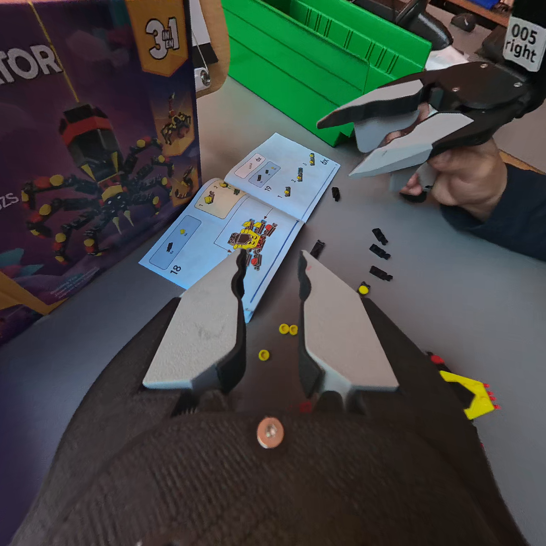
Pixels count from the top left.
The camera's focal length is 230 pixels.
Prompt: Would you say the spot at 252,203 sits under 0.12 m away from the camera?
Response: No

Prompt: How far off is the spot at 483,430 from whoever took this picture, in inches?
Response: 6.9

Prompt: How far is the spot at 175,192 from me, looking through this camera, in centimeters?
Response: 19.3

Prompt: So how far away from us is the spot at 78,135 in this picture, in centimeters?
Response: 11.2

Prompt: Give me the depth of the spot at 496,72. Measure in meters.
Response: 0.198

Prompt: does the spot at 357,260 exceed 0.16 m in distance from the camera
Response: Yes

